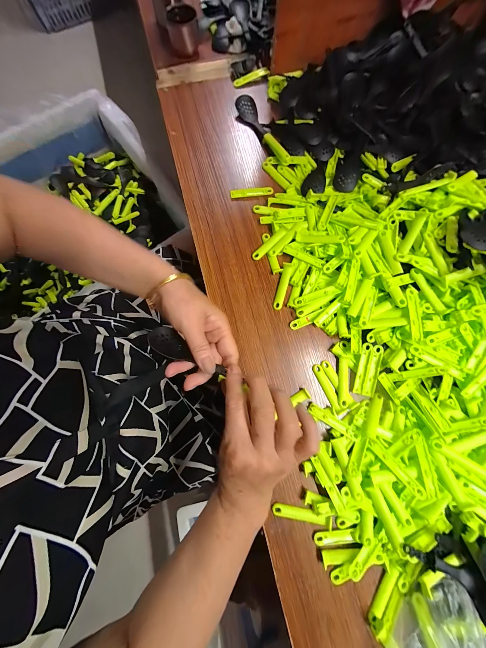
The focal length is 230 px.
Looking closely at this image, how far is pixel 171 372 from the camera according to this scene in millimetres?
259

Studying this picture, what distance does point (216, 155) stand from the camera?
425 millimetres

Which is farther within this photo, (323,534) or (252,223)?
(252,223)

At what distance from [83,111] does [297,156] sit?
0.77m

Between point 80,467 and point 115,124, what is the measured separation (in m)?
0.89

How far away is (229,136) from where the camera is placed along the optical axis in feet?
1.42

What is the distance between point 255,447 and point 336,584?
0.814 feet

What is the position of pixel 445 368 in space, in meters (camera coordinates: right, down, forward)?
(0.269, 0.060, 0.300)

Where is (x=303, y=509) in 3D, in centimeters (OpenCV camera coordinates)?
(8.1, 24.9, 30.3)

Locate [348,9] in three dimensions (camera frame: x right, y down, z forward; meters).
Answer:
(0.188, -0.559, 0.400)

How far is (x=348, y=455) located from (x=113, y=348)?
0.40 m

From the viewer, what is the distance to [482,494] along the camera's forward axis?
280 mm

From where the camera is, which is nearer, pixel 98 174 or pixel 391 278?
pixel 391 278

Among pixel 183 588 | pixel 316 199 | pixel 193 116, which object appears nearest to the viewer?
pixel 183 588

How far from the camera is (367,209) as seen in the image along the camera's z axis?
0.38 metres

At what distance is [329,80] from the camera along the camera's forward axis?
0.41 meters

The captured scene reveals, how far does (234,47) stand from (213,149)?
10.17 inches

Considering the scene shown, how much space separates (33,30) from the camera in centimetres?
156.4

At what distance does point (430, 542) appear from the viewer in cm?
27.6

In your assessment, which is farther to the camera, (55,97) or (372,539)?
(55,97)

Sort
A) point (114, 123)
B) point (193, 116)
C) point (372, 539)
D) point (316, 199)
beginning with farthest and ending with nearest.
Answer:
point (114, 123), point (193, 116), point (316, 199), point (372, 539)

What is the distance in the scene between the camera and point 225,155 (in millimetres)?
428

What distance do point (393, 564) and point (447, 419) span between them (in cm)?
19.6
